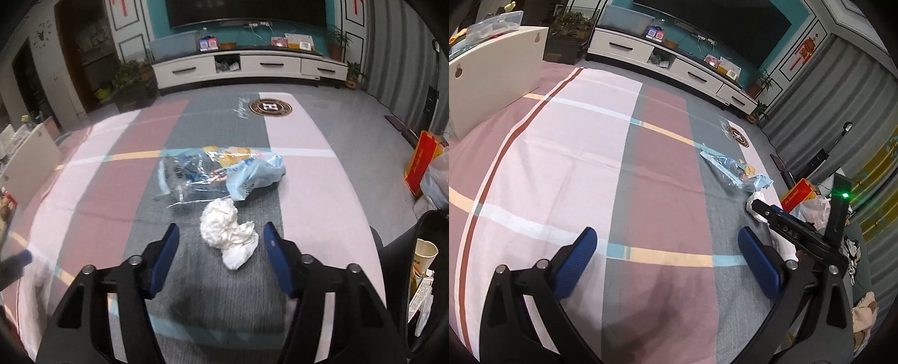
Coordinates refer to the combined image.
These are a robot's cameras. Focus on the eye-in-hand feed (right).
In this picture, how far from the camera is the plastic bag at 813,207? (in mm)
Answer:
801 millimeters.
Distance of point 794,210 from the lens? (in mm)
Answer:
947 millimeters.
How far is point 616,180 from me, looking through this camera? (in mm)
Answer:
192 millimeters.
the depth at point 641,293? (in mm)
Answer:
133 millimeters.
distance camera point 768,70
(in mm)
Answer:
1684 millimeters.
